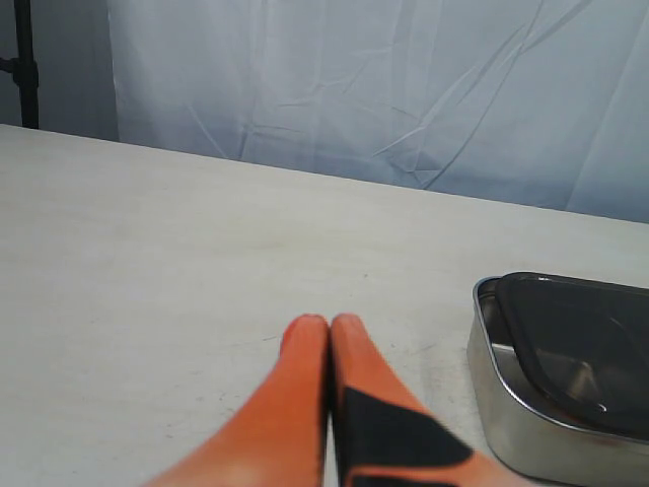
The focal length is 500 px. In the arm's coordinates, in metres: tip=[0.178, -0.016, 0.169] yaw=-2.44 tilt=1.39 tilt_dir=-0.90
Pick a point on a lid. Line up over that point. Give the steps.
Lid: at (580, 332)
Where the gripper would land: below the image
Offset right in the image ~ 0.213 m
Offset up in the image ~ 0.184 m
Image right, in the arm's axes = (cos(yaw), sin(yaw)) = (cos(-2.44), sin(-2.44)) = (-0.764, -0.645)
Image up, in the arm's axes = (-sin(yaw), cos(yaw)) = (0.645, -0.764)
Move = offset right * image right + offset up * image up = 0.213 * (-0.764, -0.645) + 0.184 * (0.645, -0.764) = (-0.044, -0.278) m
Target = tip + move = (0.178, -0.016) + (-0.044, -0.278) = (0.134, -0.294) m
Length of the move = sqrt((-0.044)**2 + (-0.278)**2) = 0.281 m
Lined up already (within 0.02 m)? 0.281 >= 0.02, so no
